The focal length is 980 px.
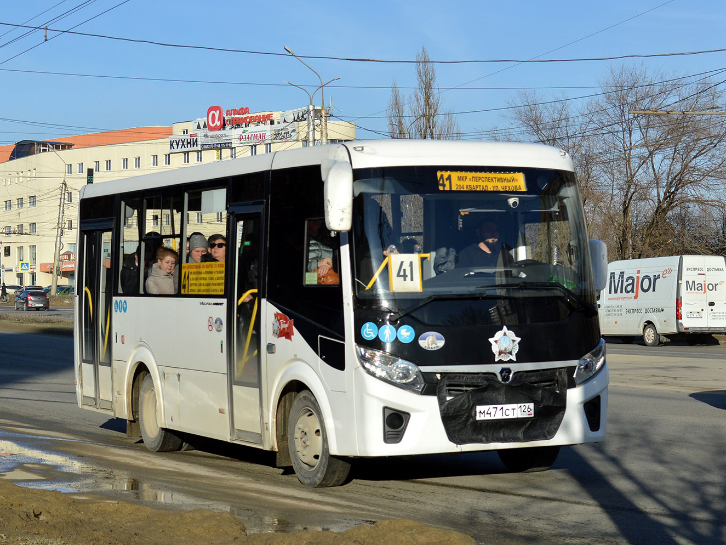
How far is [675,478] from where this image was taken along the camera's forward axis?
8170 millimetres

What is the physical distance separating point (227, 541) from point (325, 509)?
1.41 metres

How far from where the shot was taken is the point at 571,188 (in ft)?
26.6

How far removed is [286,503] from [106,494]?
4.76 ft

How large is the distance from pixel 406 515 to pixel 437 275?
5.79 feet

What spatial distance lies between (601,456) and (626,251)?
119 ft

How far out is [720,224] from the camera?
4472 centimetres

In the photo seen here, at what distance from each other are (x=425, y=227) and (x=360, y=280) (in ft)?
2.10

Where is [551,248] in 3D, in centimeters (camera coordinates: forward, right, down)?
(775, 149, -19)

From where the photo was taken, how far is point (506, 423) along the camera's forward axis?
7.35 m

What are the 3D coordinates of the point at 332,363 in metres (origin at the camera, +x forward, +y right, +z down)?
(7.39, -0.23, 0.69)

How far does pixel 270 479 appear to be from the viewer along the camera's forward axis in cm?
840

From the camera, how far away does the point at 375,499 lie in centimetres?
735

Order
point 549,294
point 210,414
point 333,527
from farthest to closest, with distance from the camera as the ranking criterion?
point 210,414
point 549,294
point 333,527

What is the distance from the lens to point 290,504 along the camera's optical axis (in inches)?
280

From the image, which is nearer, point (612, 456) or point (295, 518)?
point (295, 518)

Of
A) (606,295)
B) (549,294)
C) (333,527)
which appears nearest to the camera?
(333,527)

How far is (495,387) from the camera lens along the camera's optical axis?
732 centimetres

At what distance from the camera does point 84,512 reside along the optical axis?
622 cm

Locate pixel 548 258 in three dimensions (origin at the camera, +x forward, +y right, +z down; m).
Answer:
(7.72, 1.46, -0.11)

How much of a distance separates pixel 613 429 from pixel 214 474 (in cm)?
501

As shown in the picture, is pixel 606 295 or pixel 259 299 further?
pixel 606 295
